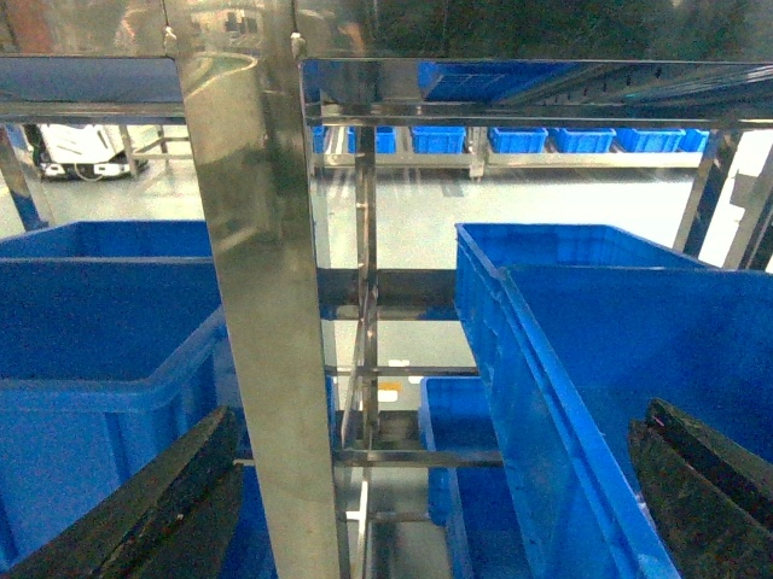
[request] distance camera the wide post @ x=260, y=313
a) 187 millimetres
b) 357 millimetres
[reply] a) 187 millimetres
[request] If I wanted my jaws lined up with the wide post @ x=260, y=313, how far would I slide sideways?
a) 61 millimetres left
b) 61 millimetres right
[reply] a) 61 millimetres left
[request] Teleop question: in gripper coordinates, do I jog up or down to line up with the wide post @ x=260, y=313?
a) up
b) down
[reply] b) down
